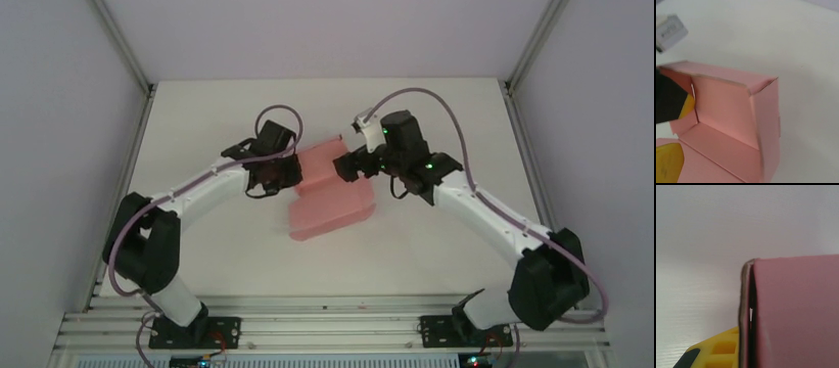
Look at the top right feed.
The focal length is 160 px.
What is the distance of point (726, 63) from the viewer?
40.9 centimetres

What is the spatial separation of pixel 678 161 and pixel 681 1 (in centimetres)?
63.3

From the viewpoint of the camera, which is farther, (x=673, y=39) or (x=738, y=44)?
(x=738, y=44)

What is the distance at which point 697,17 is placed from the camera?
0.522 meters

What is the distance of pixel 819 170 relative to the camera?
26.2 centimetres

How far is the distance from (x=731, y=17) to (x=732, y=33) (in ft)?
0.242

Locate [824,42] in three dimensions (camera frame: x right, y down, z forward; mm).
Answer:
(192, -121, 389)

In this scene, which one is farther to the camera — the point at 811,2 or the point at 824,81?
the point at 811,2

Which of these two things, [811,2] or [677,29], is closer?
[677,29]

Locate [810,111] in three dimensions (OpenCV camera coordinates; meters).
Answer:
(0.125, 0.039, 0.313)

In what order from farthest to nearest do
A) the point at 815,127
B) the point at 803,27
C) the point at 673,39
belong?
the point at 803,27 > the point at 815,127 > the point at 673,39

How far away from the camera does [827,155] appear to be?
270 millimetres

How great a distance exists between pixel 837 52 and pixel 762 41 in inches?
7.39

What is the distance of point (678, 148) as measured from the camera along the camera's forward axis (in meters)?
0.095

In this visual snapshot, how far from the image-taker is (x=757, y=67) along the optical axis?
0.387 meters

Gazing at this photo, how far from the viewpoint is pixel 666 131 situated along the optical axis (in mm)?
347

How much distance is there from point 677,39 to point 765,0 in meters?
0.423

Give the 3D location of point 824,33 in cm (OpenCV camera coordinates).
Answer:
(19.9, -15.1, 40.5)

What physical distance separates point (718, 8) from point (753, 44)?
0.693ft

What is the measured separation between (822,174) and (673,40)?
0.947 feet

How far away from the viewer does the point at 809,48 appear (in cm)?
38.8

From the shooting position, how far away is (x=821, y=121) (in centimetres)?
29.9

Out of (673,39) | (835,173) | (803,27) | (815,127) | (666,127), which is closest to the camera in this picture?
(673,39)
